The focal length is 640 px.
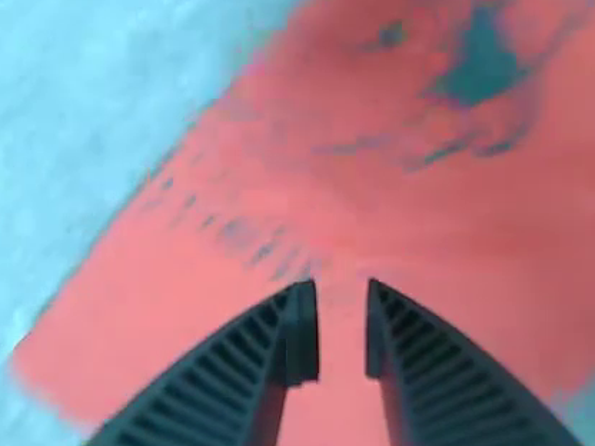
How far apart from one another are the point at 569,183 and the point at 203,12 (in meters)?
0.131

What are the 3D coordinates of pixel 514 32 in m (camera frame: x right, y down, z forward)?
(0.067, -0.059, 0.192)

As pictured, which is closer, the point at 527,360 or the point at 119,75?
the point at 527,360

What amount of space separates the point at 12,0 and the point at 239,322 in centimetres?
17.3

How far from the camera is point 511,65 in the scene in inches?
7.63

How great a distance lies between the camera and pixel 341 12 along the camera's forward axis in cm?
20.4

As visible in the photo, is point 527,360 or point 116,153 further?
point 116,153

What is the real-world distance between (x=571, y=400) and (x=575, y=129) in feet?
0.283

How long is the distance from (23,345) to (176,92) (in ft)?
0.355

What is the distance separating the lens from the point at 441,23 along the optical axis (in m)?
0.197

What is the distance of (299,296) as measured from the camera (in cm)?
12.5

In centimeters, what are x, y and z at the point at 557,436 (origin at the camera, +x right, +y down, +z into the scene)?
(3.4, 2.8, 8.3)

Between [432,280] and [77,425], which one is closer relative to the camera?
[432,280]

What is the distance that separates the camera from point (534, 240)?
199 mm

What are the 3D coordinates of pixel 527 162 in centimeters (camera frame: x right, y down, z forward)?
(7.2, -1.9, 19.7)

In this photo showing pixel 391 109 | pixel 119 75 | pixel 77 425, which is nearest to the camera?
pixel 391 109

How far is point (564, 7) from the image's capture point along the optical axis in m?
0.188

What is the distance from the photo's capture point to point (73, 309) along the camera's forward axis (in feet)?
0.787

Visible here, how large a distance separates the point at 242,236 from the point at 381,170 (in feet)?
0.172

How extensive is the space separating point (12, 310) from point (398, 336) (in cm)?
17.9

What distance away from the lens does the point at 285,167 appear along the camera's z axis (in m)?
0.215

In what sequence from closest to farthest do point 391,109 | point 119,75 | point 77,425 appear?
1. point 391,109
2. point 119,75
3. point 77,425

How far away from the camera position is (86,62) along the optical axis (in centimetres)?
22.7
